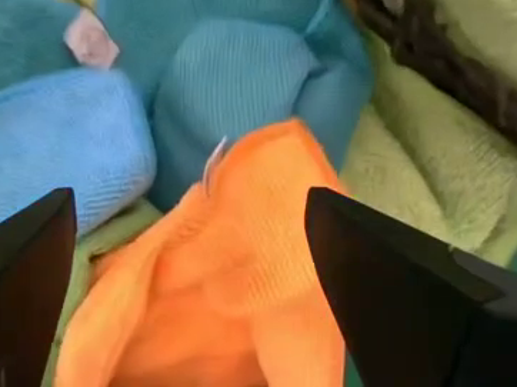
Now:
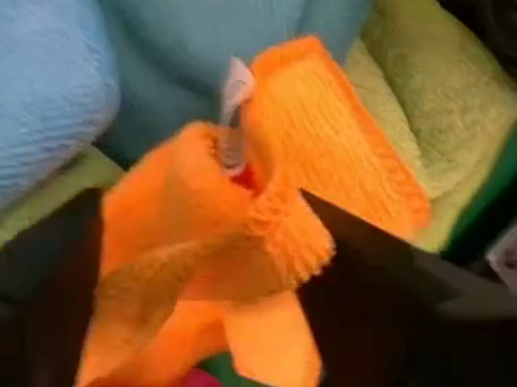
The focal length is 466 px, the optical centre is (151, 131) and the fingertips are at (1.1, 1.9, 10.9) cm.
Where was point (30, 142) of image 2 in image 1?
[96, 194]
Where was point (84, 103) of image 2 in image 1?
[130, 169]
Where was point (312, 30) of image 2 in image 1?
[303, 114]
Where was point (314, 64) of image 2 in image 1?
[293, 139]
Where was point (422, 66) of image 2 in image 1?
[428, 137]
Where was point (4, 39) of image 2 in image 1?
[85, 131]
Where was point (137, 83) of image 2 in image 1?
[179, 153]
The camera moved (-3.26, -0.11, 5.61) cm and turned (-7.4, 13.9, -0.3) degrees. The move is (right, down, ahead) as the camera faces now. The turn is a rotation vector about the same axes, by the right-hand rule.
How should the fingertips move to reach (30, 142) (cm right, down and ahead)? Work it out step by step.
Match in image 1: (96, 194)
Lens distortion: small
Without the rotation = (96, 194) rotated by (7.4, -13.9, 0.3) degrees = (-24, 134)
Disparity in x = -24 - 30 = -54 px
Pixels from centre = -24 - 151 = -175 px
Depth = (focal length * move right - pixels from centre * move ahead) / disparity = (466 * (-3.26) - (-175) * 5.61) / (-54) = (-1519.16 - (-981.75)) / (-54) = -537.41 / (-54) = 10.0 cm
Right of the camera = (x - centre x) * depth / focal length = (30 - 151) * 10.0 / 466 = -2.6 cm
Down from the camera = (y - centre y) * depth / focal length = (142 - 131) * 10.0 / 466 = 0.2 cm
Offset = (right, down, depth) - fingertips = (-2.6, 0.2, 10.0) - (1.1, 1.9, 10.9) = (-3.7, -1.7, -0.9) cm
Is that point where the fingertips would close? no
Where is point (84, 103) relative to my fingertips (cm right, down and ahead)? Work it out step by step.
Match in image 1: (130, 169)
Lens distortion: small
Without the rotation = (130, 169) rotated by (7.4, -13.9, 0.3) degrees = (13, 108)
Disparity in x = 13 - 84 = -71 px
Pixels from centre = 13 - 151 = -138 px
Depth = (focal length * move right - pixels from centre * move ahead) / disparity = (466 * (-3.26) - (-138) * 5.61) / (-71) = (-1519.16 - (-774.18)) / (-71) = -744.98 / (-71) = 10.5 cm
Right of the camera = (x - centre x) * depth / focal length = (84 - 151) * 10.5 / 466 = -1.5 cm
Down from the camera = (y - centre y) * depth / focal length = (103 - 131) * 10.5 / 466 = -0.6 cm
Offset = (right, down, depth) - fingertips = (-1.5, -0.6, 10.5) - (1.1, 1.9, 10.9) = (-2.6, -2.5, -0.4) cm
Is that point where the fingertips would close? no
